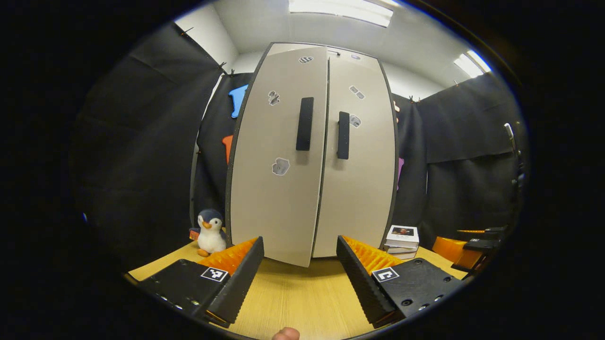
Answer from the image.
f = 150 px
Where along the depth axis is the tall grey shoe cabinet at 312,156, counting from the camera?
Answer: About 0.328 metres from the camera.
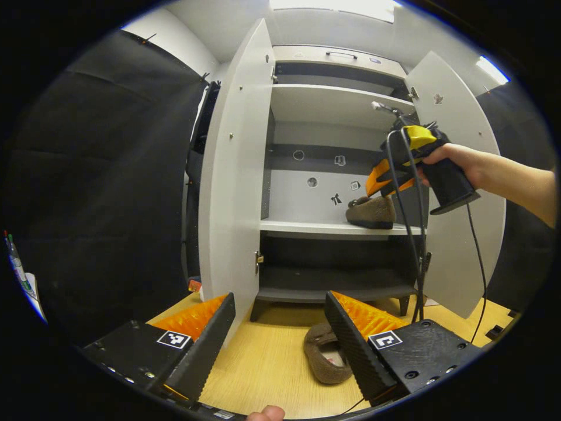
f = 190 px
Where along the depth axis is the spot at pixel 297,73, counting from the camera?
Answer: About 0.540 metres from the camera.
